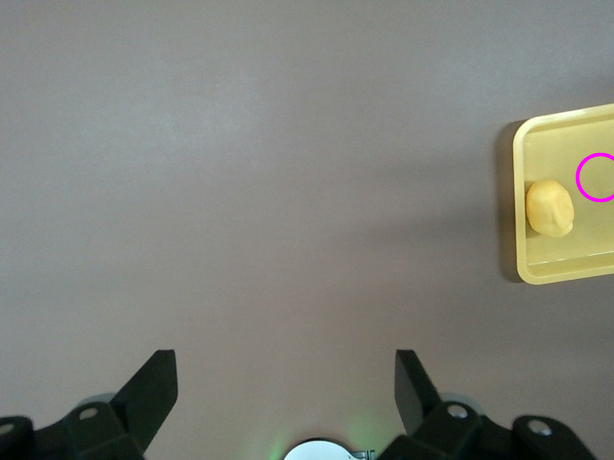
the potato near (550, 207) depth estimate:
55cm
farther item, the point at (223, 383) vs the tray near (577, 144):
The point at (223, 383)
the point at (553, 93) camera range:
55cm
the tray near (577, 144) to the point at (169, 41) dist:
63cm
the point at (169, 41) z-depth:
54cm
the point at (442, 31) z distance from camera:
53cm
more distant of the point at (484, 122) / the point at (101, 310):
The point at (101, 310)
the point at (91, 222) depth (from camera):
61cm
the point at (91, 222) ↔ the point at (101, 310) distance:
16cm
